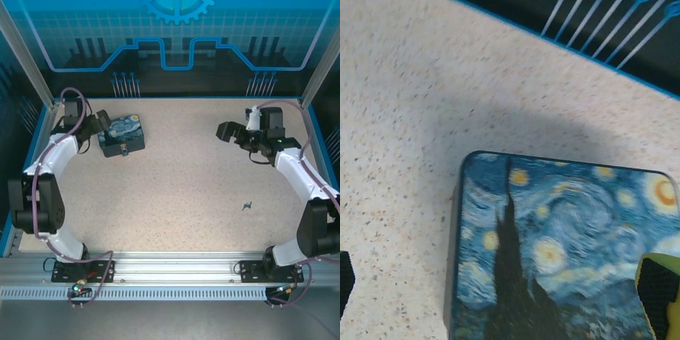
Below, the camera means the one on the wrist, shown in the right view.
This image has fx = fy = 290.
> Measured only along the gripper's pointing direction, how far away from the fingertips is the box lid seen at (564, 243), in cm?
8.1 centimeters
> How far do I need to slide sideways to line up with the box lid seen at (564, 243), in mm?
48 millimeters to the right
